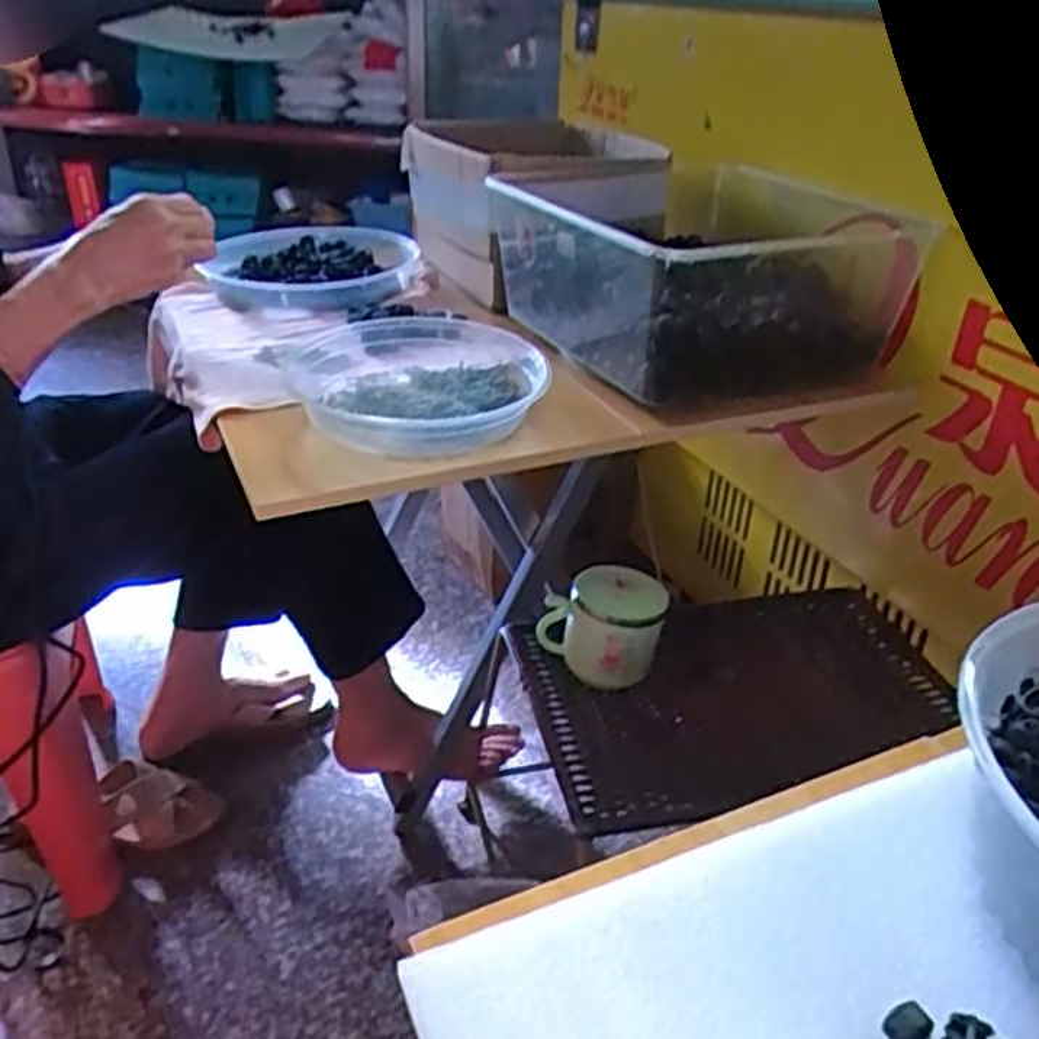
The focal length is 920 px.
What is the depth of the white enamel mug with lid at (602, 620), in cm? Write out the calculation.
Edge pixels: (535, 627), (663, 627)
Real size ≈ 11.4 cm
Apparent size = 663 - 535 = 128 px
Distance = focal length · real size / apparent size = 920 · 11.4 / 128 = 81.9 cm
